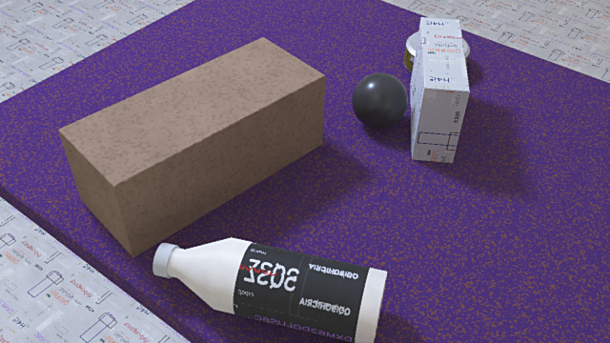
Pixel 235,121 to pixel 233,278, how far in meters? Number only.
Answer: 0.16
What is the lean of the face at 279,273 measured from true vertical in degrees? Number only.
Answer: 73
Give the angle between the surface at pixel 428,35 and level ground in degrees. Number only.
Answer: 0
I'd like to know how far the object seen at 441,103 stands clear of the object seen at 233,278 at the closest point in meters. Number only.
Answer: 0.20
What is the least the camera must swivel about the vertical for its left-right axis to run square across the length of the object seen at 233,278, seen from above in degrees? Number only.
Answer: 76
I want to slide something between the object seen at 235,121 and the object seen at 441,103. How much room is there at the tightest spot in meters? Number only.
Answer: 0.10
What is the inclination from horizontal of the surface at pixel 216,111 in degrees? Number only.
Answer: 0
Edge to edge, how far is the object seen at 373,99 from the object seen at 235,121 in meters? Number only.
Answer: 0.05
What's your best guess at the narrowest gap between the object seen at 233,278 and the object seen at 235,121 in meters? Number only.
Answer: 0.04
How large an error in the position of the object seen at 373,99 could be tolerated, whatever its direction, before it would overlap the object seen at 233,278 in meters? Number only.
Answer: 0.22
